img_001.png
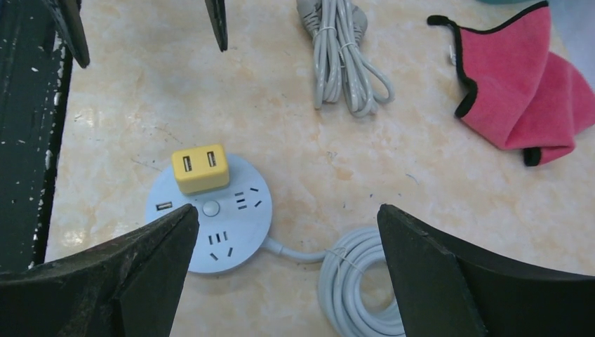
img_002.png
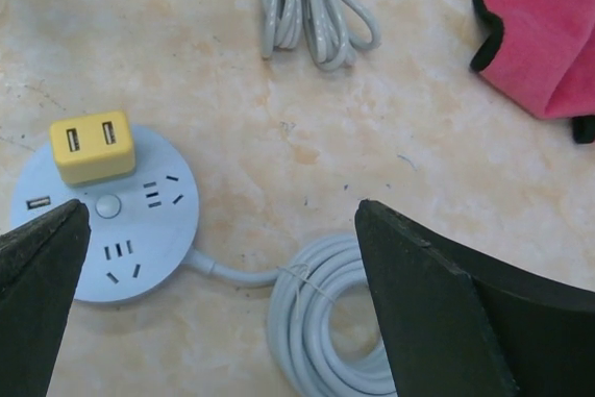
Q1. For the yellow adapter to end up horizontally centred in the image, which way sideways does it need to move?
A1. Right.

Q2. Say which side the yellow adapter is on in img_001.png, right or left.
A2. Left.

